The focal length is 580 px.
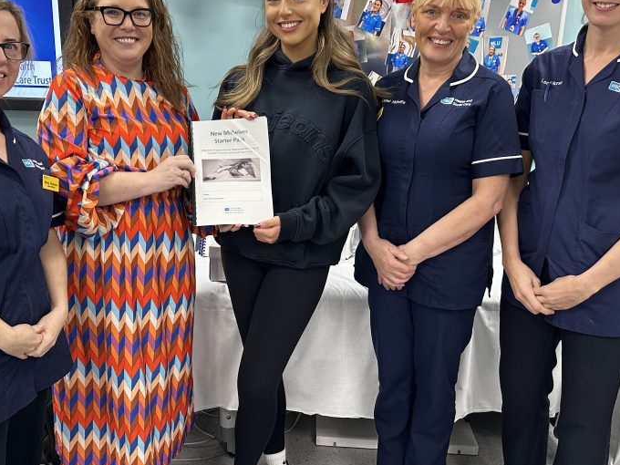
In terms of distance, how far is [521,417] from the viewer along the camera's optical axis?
1731mm

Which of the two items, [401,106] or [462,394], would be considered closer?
[401,106]

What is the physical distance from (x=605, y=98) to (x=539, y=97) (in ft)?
0.56

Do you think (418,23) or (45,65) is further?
(45,65)

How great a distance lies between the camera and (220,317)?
6.62 ft

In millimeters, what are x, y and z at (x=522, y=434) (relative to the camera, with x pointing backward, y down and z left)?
(-1760, 595, -624)

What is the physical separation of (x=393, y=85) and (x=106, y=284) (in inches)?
37.4

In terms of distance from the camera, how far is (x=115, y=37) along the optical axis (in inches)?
55.2

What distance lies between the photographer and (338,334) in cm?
207

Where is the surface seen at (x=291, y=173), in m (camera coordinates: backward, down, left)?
(-1.54, -0.16, 0.05)

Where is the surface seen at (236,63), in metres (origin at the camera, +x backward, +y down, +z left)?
(-2.73, -0.80, 0.35)

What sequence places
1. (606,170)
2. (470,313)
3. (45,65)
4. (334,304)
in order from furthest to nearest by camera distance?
1. (45,65)
2. (334,304)
3. (470,313)
4. (606,170)

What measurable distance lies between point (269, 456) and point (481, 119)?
48.6 inches

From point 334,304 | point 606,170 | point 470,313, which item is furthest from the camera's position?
point 334,304

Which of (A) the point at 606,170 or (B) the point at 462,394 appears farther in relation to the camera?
(B) the point at 462,394

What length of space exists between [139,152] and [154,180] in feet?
0.32

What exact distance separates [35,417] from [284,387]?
93 centimetres

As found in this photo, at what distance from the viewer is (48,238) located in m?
1.33

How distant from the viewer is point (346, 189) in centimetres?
152

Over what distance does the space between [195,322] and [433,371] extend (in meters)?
0.83

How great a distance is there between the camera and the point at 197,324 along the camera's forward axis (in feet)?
6.62

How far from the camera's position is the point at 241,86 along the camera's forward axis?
156cm

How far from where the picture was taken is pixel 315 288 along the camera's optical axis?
1.61 m
